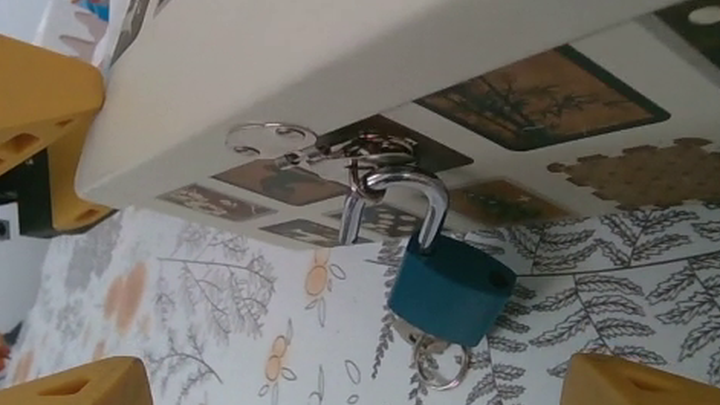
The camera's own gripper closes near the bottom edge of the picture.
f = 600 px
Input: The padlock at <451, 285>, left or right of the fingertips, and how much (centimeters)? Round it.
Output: 2 centimeters to the right
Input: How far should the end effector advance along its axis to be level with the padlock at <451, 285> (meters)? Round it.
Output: About 0.04 meters
